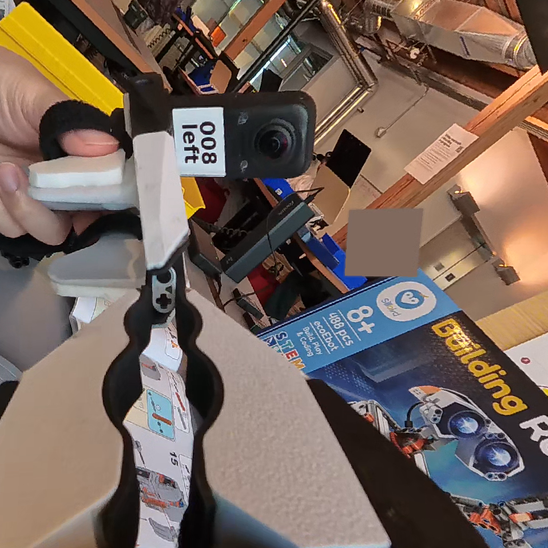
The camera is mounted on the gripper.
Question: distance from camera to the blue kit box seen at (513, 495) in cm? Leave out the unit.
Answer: 30.9

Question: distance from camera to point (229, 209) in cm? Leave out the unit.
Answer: 414.8

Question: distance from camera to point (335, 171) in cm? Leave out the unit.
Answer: 288.5

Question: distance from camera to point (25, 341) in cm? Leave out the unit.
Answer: 28.7

